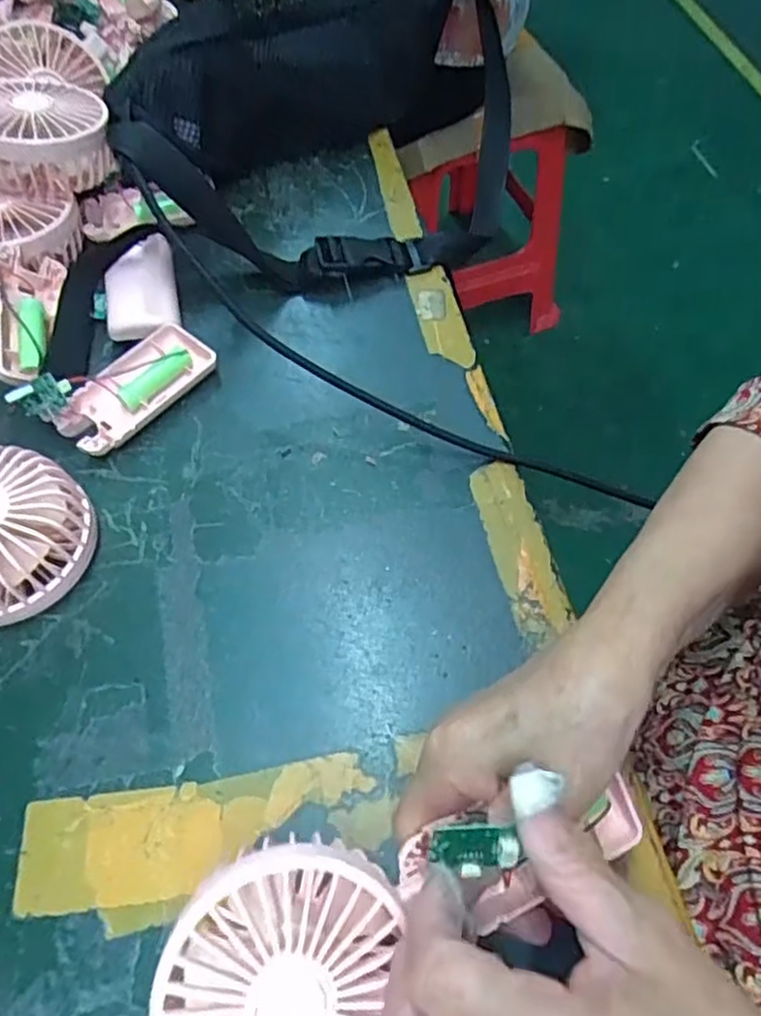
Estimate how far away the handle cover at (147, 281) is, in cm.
44.5
